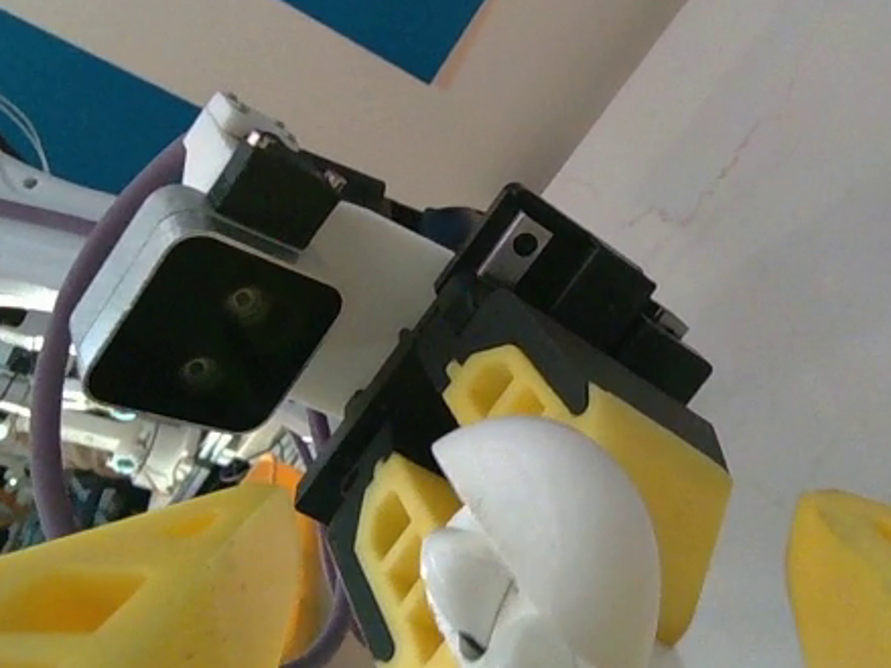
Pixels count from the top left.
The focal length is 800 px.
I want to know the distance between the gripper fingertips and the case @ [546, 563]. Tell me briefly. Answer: The case @ [546, 563] is located 8 mm from the end effector's fingertips.
